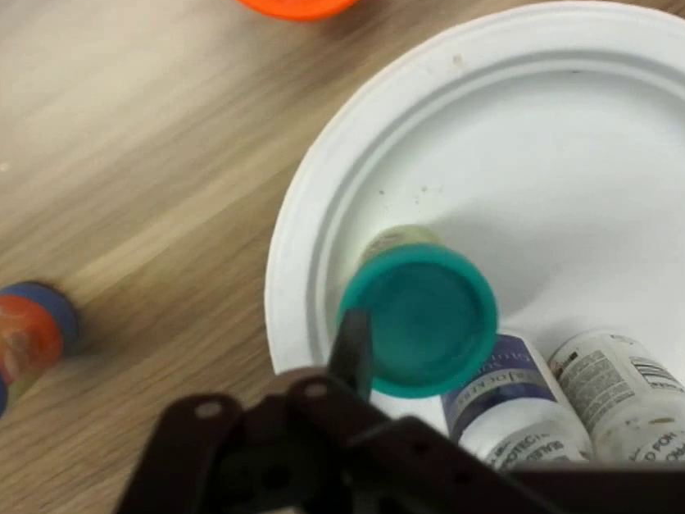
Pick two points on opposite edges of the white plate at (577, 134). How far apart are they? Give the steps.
True span ≈ 14.0 cm
Edge pixels: (549, 353), (557, 3)
Span in pixels = √((557 - 549)² + (353 - 3)²) = 350 px
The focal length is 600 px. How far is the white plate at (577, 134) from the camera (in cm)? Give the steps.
Depth = focal length · true span / span in pixels = 600 · 14.0 / 350 = 24.0 cm
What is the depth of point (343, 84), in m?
0.217
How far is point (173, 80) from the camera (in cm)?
21.1
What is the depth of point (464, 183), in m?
0.230
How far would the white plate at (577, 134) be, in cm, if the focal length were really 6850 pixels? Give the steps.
Depth = focal length · true span / span in pixels = 6850 · 14.0 / 350 = 274.0 cm
